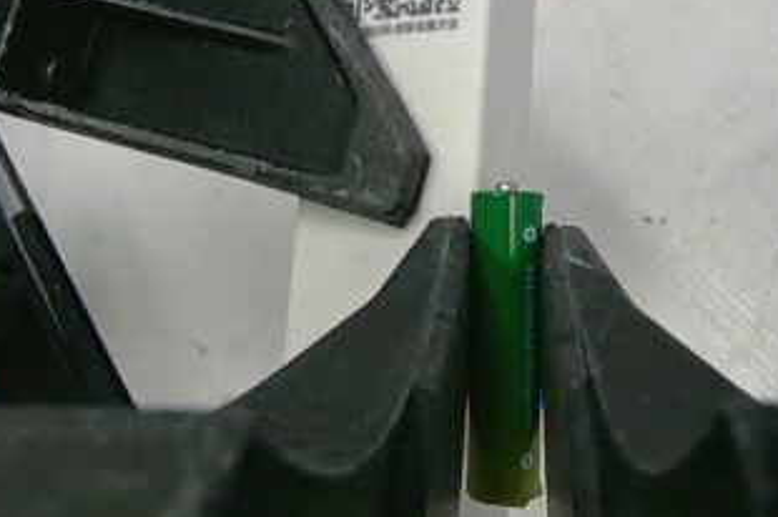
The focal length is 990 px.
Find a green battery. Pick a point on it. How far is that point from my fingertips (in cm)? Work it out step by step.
Where the fingertips would meet: at (504, 249), depth ~ 14.9 cm
Green battery: at (505, 367), depth ~ 13.4 cm
Forward = object depth - fingertip depth = 13.4 - 14.9 = -1.5 cm
Right of the fingertips ~ 0.0 cm
Down from the fingertips ~ 1.4 cm
Total distance = sqrt(forward**2 + right**2 + down**2) = sqrt((-1.5)**2 + 0.0**2 + 1.4**2) = 2.1 cm
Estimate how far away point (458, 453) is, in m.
0.11
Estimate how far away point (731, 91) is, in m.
0.41
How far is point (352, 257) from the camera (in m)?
0.16
